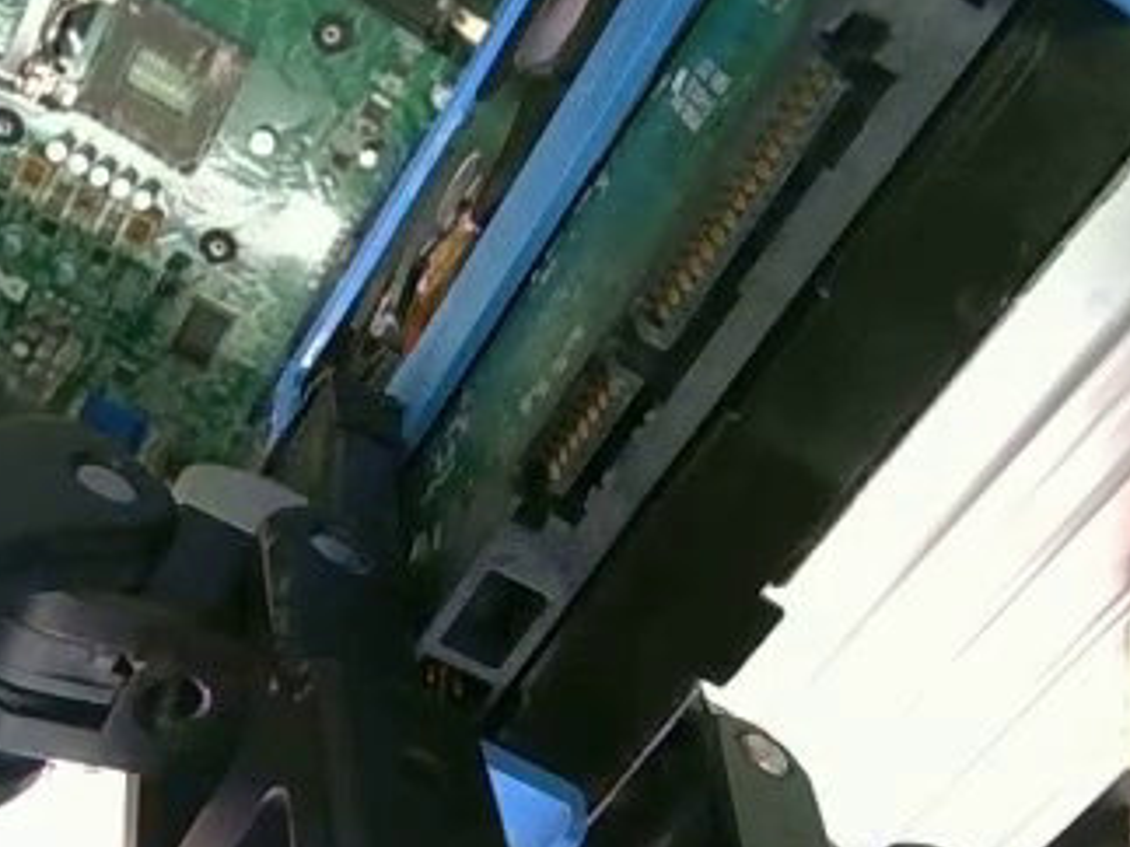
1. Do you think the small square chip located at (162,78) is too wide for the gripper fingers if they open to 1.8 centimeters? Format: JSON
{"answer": true}
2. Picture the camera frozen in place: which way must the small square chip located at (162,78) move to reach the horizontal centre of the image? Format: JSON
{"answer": "right"}
